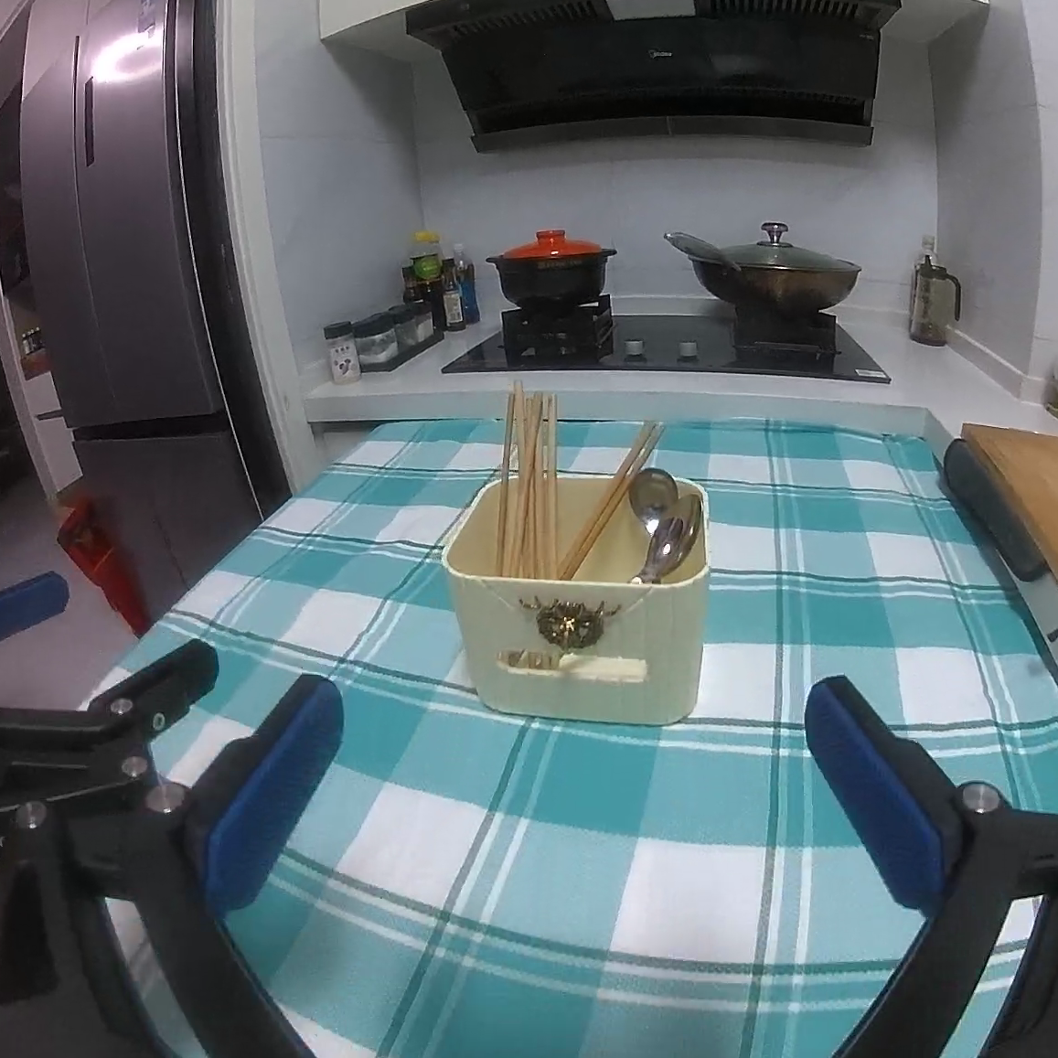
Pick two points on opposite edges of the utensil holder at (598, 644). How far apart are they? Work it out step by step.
Actual span ≈ 14.9 cm
Opposite edges: (453, 602), (706, 602)
Apparent span = 706 - 453 = 253 px
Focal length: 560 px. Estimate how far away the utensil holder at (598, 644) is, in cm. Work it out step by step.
Distance = focal length * actual span / apparent span = 560 * 14.9 / 253 = 33.0 cm
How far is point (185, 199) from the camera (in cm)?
68.2
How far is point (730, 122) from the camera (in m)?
0.93
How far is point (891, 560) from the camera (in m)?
0.48
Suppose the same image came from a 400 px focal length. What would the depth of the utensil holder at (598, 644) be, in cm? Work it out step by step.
Distance = focal length * actual span / apparent span = 400 * 14.9 / 253 = 23.6 cm
